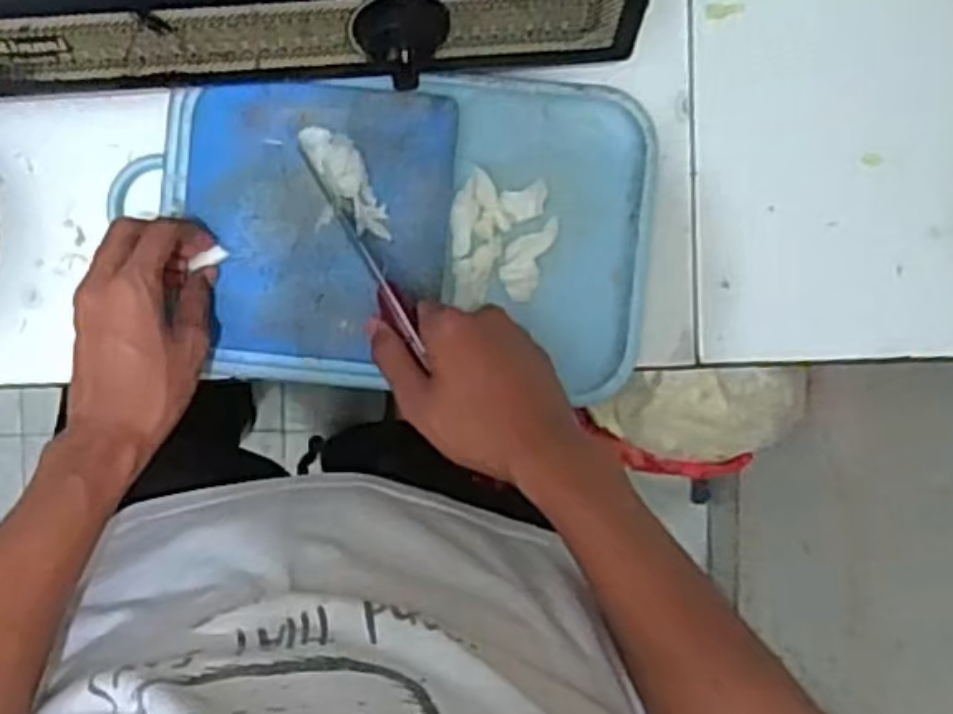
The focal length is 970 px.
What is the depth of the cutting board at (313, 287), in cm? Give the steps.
Edge pixels: (109, 208), (647, 249)
Real size: about 34.2 cm
Size in pixels = sqrt((647 - 109)^2 + (249 - 208)^2) = 540 px
Depth = focal length * real size / size in pixels = 970 * 34.2 / 540 = 61.4 cm
